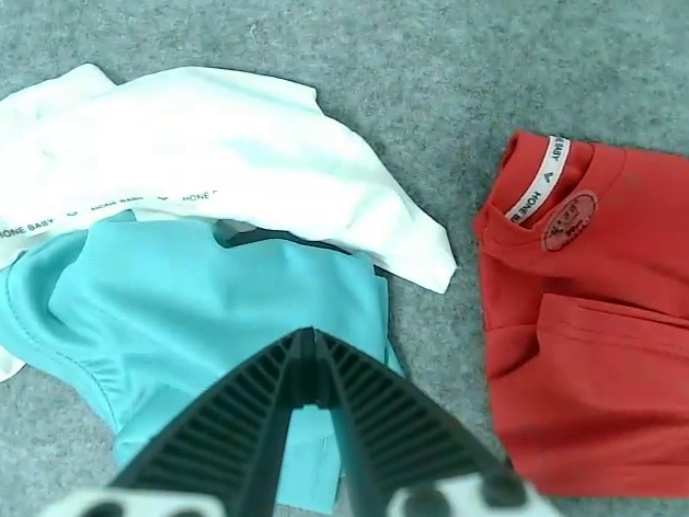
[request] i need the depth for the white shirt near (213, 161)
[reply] about 8.8 inches
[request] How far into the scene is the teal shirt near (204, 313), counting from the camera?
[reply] about 8.5 inches
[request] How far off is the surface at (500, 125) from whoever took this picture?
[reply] about 10.9 inches
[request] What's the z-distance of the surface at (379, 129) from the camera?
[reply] about 10.9 inches
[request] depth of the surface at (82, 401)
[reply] about 11.0 inches
